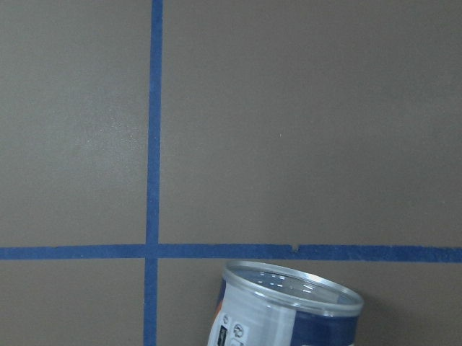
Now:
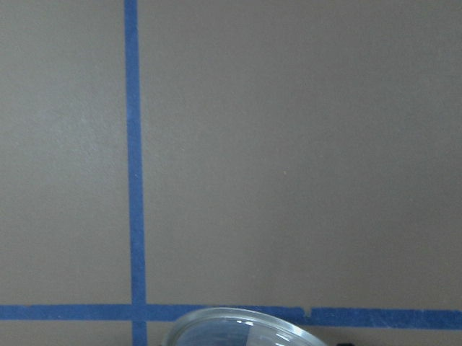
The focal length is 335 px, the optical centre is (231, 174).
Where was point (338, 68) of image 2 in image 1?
[326, 47]
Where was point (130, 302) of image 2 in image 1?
[144, 242]
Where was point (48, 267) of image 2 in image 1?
[74, 214]
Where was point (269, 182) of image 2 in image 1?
[266, 141]
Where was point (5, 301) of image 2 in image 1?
[34, 243]
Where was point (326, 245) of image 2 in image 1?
[312, 193]
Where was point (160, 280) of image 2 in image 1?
[171, 224]
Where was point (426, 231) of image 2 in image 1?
[396, 181]
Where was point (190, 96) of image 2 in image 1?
[201, 70]
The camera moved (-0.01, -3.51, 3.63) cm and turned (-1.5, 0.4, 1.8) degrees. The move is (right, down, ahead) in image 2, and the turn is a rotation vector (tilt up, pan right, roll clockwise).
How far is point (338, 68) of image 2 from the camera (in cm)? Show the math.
Match in image 1: (326, 47)
Lens distortion: small
Corrected for the turn = (326, 47) rotated by (1.5, -0.4, -1.8) degrees = (320, 34)
Disparity in y = 34 − 68 = -34 px
Pixels from centre = 34 − 174 = -140 px
Depth = (focal length × move down − pixels from centre × move ahead) / disparity = (335 × (-3.51) − (-140) × 3.63) / (-34) = (-1175.85 − (-508.2)) / (-34) = -667.65 / (-34) = 19.6 cm
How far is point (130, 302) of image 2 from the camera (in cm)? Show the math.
Match in image 1: (144, 242)
Lens distortion: small
Corrected for the turn = (144, 242) rotated by (1.5, -0.4, -1.8) degrees = (144, 236)
Disparity in y = 236 − 302 = -66 px
Pixels from centre = 236 − 174 = 62 px
Depth = (focal length × move down − pixels from centre × move ahead) / disparity = (335 × (-3.51) − 62 × 3.63) / (-66) = (-1175.85 − 225.06) / (-66) = -1400.91 / (-66) = 21.2 cm
